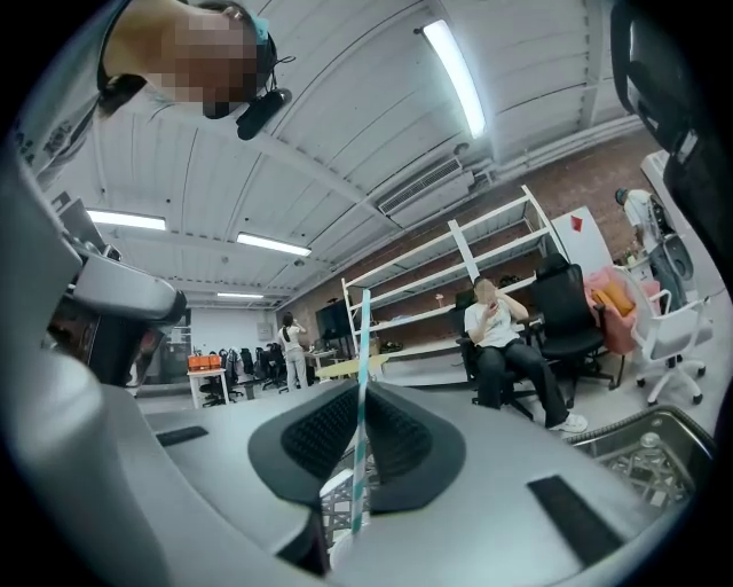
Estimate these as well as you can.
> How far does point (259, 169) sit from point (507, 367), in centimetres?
Roughly 274.3 centimetres.
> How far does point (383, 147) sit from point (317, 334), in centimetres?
Roughly 381.0 centimetres.
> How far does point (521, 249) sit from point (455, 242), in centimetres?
Roughly 78.2 centimetres.
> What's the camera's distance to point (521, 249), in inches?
The camera is 58.9 inches from point (521, 249).
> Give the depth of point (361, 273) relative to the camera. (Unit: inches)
Depth: 129.4 inches.
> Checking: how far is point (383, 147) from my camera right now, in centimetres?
Roughly 151.8 centimetres from the viewpoint.
